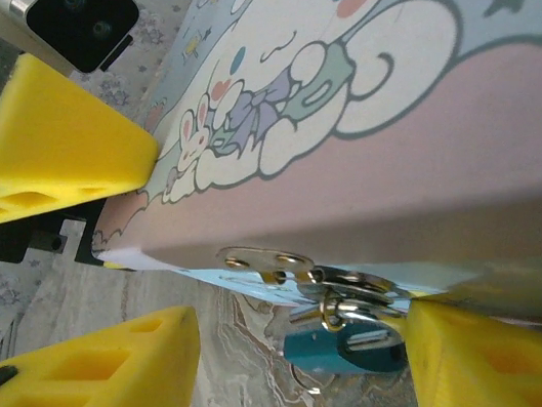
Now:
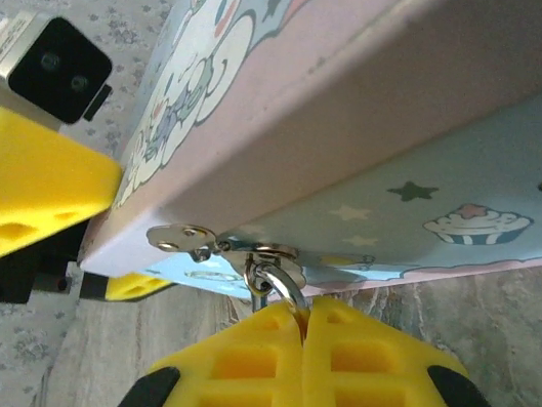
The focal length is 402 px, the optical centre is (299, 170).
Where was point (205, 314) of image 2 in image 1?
[205, 308]
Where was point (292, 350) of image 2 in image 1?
moved
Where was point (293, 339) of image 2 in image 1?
moved
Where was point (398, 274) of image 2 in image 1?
hidden
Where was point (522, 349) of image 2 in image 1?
out of view
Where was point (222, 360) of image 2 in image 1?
on the gripper
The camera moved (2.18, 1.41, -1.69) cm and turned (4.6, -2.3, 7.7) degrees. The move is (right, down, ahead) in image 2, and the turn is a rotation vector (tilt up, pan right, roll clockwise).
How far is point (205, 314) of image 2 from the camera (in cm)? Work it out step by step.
Same point in image 1: (205, 308)
Lens distortion: small
Without the rotation = (205, 308) rotated by (-4.6, 2.3, -7.7) degrees = (241, 355)
Parallax in y = 355 − 314 = 41 px
Pixels from centre = 355 − 170 = 185 px
Depth = (focal length × move down − pixels from centre × move ahead) / parallax = (402 × 1.41 − 185 × (-1.69)) / 41 = (566.82 − (-312.65)) / 41 = 879.47 / 41 = 21.5 cm
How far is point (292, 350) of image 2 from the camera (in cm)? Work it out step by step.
Same point in image 1: it moved, so can't triangulate
Depth ≈ 6.9 cm
